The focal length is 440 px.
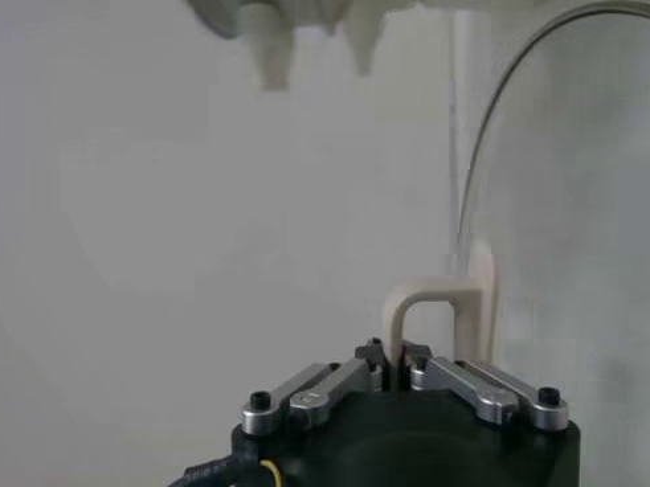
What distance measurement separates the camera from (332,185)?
1.988 feet

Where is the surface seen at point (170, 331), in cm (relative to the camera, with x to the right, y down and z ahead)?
(-22.6, 13.0, 66.2)

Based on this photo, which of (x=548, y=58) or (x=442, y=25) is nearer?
(x=548, y=58)

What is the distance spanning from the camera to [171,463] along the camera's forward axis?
0.71m

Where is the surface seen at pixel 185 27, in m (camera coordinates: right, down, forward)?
(-0.173, -0.271, 0.567)

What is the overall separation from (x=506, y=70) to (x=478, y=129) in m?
0.10

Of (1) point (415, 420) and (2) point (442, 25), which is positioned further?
(2) point (442, 25)

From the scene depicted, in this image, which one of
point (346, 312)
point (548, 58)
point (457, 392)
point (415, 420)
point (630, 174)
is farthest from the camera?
point (346, 312)

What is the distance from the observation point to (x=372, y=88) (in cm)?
57.6

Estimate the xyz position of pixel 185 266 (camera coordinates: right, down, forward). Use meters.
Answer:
(-0.195, 0.033, 0.639)

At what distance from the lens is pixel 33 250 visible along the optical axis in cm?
64.0

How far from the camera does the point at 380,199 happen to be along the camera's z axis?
1.995ft

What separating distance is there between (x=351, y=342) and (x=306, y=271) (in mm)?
128

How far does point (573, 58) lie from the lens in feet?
0.83

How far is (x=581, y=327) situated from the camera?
0.873 ft

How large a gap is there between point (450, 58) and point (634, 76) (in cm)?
40.2

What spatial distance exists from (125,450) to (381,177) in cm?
58.3

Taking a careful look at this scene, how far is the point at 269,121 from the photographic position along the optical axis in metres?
0.59

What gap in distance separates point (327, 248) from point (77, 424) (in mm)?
477

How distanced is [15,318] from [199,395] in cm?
28.2

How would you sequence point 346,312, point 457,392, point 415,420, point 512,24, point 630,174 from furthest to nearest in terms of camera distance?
1. point 346,312
2. point 512,24
3. point 630,174
4. point 457,392
5. point 415,420

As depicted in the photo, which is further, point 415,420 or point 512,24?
point 512,24

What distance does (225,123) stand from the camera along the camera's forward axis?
592 mm
